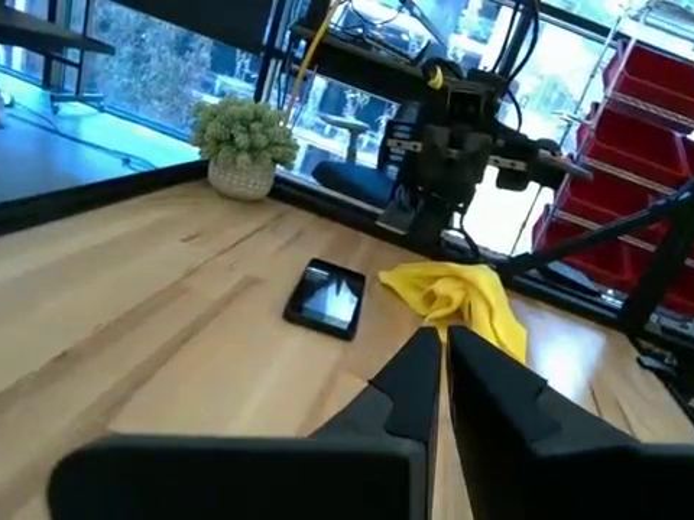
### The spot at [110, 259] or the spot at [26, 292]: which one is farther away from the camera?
the spot at [110, 259]

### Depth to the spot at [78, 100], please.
3843 millimeters

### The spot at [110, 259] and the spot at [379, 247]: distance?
402 millimeters

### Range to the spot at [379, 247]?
773 millimeters

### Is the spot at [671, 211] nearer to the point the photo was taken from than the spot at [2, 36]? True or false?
true

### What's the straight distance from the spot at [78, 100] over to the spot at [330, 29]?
3352 millimeters

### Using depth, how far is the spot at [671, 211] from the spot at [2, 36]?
1612 millimeters

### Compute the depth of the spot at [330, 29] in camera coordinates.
1255 millimeters

